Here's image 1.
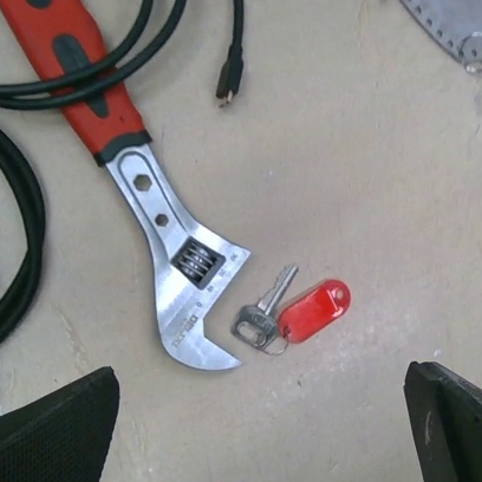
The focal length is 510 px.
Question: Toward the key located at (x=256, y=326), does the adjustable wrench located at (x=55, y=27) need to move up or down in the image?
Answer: down

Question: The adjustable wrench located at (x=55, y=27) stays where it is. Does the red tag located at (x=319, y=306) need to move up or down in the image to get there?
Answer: up

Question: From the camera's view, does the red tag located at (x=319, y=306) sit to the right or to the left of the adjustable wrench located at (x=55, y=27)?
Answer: right

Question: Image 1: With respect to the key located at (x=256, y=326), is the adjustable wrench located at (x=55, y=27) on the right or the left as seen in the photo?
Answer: left

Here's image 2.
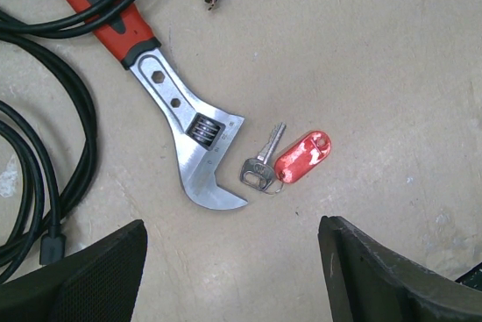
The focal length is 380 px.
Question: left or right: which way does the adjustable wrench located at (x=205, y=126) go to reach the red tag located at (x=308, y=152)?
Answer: right

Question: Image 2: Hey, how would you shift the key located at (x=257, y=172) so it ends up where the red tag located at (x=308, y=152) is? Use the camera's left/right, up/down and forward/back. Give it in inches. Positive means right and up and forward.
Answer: +1.5, +0.6, +0.1

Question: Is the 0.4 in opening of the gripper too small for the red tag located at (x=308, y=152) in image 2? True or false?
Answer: True

